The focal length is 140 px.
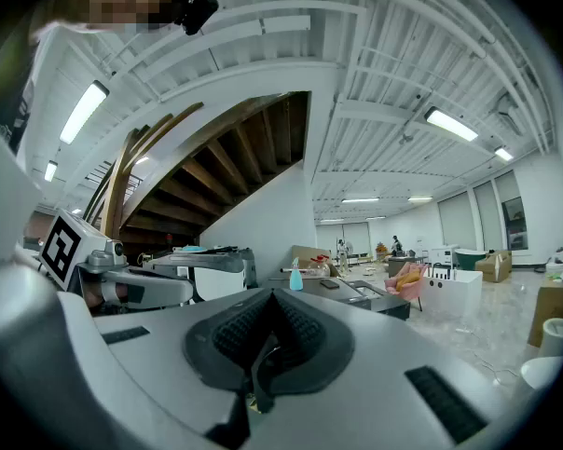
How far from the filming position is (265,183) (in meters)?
2.157

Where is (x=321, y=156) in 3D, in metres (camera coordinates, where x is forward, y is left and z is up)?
(1.970, -0.615, 1.042)

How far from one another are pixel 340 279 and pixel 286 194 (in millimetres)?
1589

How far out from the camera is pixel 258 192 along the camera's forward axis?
2197 millimetres

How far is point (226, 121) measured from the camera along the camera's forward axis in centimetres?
91.9

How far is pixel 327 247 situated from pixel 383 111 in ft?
18.697

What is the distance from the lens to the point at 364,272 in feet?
17.069

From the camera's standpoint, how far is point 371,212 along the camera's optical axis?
5332 millimetres

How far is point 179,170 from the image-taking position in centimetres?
104.1

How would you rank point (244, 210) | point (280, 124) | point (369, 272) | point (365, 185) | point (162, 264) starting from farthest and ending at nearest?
point (369, 272) > point (365, 185) > point (244, 210) > point (280, 124) > point (162, 264)

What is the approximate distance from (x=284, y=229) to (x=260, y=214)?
447 mm

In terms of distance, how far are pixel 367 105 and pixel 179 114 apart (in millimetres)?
1999

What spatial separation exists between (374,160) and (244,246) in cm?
293.6

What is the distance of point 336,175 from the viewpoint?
2933 mm

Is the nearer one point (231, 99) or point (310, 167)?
point (231, 99)

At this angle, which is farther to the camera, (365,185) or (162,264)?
(365,185)

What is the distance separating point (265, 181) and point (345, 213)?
14.358 ft

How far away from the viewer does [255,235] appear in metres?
2.128

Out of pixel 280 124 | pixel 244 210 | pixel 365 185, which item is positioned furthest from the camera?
pixel 365 185

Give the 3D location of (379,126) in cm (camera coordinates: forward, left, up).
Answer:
(150.8, -143.6, 140.6)

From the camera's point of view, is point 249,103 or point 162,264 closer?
point 162,264

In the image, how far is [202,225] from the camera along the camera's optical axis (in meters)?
2.041

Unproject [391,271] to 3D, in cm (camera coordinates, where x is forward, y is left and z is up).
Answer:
(398.5, -373.2, -161.8)
